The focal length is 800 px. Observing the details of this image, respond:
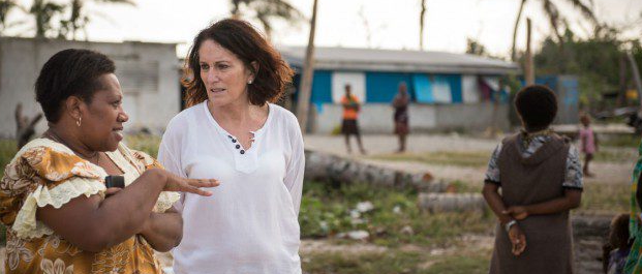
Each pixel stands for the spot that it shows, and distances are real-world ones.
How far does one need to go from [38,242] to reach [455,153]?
52.4 ft

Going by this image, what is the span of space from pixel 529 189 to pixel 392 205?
5.75 m

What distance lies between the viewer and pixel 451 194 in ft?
31.1

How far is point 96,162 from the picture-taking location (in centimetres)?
234

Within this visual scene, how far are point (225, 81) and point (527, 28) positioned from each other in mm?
16901

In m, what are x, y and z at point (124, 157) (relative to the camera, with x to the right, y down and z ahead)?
(-0.62, 0.06, 2.50)

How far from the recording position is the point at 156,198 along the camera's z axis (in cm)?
218

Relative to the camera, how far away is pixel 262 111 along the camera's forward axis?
3.32 meters

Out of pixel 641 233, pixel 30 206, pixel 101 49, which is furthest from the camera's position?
pixel 101 49

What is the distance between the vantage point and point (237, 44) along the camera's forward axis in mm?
3195

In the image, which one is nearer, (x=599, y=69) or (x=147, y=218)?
(x=147, y=218)

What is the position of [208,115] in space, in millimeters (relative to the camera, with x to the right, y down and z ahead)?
(-449, -87, 3188)

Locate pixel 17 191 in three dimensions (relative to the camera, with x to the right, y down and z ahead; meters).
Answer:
(-0.82, 0.15, 2.15)

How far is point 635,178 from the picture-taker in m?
3.78

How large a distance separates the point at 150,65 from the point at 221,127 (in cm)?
1836

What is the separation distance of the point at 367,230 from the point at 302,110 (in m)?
7.81

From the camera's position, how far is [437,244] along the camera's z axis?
7.98 metres

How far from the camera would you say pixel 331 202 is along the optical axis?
34.5ft

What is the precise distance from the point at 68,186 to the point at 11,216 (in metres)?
0.27

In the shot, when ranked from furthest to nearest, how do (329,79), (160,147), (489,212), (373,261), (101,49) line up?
(329,79)
(101,49)
(489,212)
(373,261)
(160,147)

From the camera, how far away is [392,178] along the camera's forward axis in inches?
435

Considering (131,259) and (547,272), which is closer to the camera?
(131,259)
